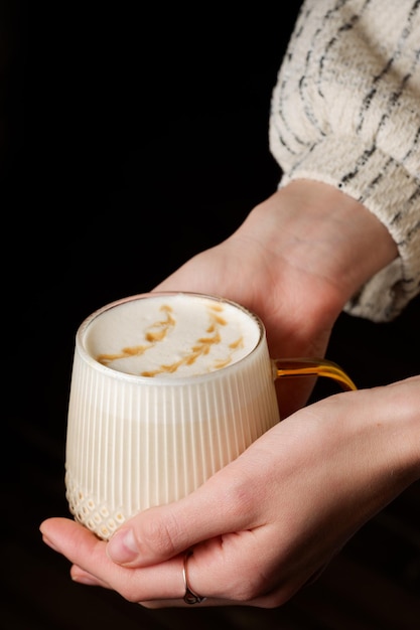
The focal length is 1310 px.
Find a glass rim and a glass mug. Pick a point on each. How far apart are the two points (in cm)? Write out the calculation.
Glass rim: at (161, 377), depth ≈ 50.7 cm
Glass mug: at (166, 401), depth ≈ 50.4 cm
Gap across the image ≈ 0.9 cm
Depth gap = 50.7 − 50.4 = 0.3 cm
Total distance = √(gap across the image² + depth gap²) = √(0.9² + 0.3²) = 0.9 cm
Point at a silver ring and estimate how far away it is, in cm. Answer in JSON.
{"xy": [188, 590], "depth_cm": 53.7}
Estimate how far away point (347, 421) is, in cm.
52.8
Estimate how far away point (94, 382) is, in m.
0.52
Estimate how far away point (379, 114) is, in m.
0.62
